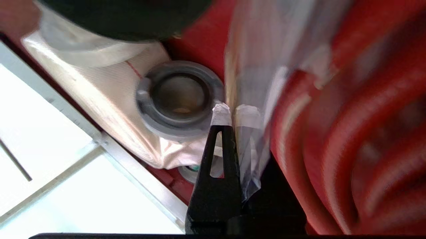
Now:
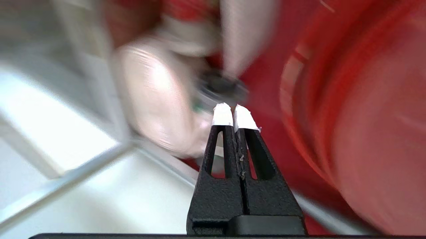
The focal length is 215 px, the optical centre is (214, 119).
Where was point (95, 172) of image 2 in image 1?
[59, 185]
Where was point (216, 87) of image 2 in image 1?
[178, 102]
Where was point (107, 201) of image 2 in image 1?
[73, 222]
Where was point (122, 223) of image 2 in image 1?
out of view
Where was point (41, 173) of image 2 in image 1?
[20, 169]
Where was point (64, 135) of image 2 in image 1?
[40, 125]
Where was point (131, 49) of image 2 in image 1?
[34, 44]
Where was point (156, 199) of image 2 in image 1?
[128, 224]
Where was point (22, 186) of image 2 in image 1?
[3, 183]
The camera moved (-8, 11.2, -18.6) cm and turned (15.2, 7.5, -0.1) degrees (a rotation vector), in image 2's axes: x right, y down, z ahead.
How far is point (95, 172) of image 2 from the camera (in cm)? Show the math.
Match in image 1: (59, 185)
Lens distortion: small
With the camera's turn undone = (59, 185) rotated by (-15.2, -7.5, 0.1) degrees = (-16, 268)
Disparity in x = -16 − 95 = -111 px
Pixels from centre = -16 − 214 = -230 px
Depth = (focal length × move right − pixels from centre × move ahead) / disparity = (215 × (-8) − (-230) × (-18.6)) / (-111) = (-1720 − 4278) / (-111) = -5998 / (-111) = 54.0 cm
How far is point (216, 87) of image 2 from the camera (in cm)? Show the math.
Match in image 1: (178, 102)
Lens distortion: small
With the camera's turn undone = (178, 102) rotated by (-15.2, -7.5, 0.1) degrees = (147, 160)
Disparity in y = 160 − 87 = 73 px
Pixels from centre = 160 − 119 = 41 px
Depth = (focal length × move down − pixels from centre × move ahead) / disparity = (215 × 11.2 − 41 × (-18.6)) / 73 = (2408 − (-762.6)) / 73 = 3170.6 / 73 = 43.4 cm
